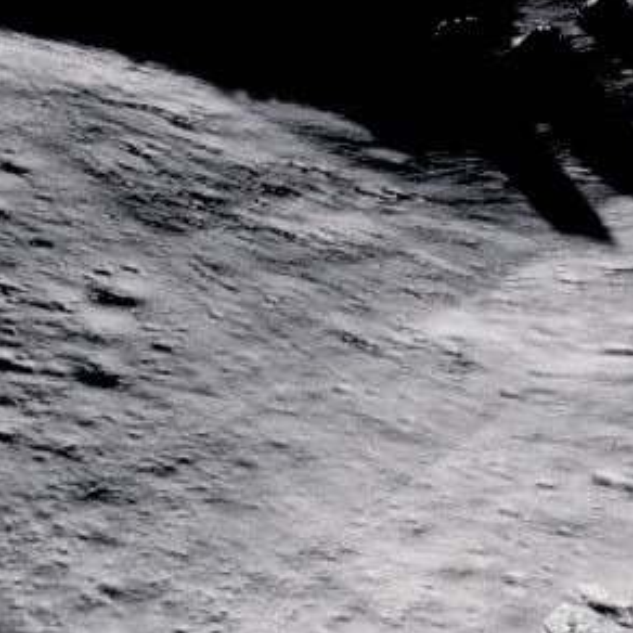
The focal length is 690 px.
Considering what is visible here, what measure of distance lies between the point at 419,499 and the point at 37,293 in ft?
33.5

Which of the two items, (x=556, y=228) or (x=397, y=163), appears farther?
(x=397, y=163)

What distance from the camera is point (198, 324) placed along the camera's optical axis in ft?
56.7

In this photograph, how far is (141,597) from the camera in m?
10.7

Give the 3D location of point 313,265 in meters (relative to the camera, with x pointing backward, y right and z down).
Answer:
(-21.15, -0.17, -1.61)

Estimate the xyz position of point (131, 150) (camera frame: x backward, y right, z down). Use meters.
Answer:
(-24.97, -6.98, -6.25)

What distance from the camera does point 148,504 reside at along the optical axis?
40.3ft

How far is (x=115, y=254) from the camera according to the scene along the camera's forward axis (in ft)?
62.4

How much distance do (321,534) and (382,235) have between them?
532 inches

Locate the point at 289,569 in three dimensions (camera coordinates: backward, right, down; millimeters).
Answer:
(-11776, -506, 4094)

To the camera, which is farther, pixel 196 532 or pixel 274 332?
pixel 274 332

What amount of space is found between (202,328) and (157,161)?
10.1m

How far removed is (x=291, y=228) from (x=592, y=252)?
1017 centimetres

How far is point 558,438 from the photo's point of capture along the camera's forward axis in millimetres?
15755

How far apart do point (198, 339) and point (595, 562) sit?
9.30 m

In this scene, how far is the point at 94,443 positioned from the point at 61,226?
8.67 metres

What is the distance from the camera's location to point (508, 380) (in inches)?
702

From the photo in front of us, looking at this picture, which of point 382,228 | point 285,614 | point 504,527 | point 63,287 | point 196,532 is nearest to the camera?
point 285,614

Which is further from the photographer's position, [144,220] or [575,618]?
[144,220]

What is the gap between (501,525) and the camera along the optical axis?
520 inches

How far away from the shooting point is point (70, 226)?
64.4 feet

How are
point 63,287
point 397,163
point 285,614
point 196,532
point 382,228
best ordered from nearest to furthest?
point 285,614
point 196,532
point 63,287
point 382,228
point 397,163

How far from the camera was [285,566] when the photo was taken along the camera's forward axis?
11797 mm
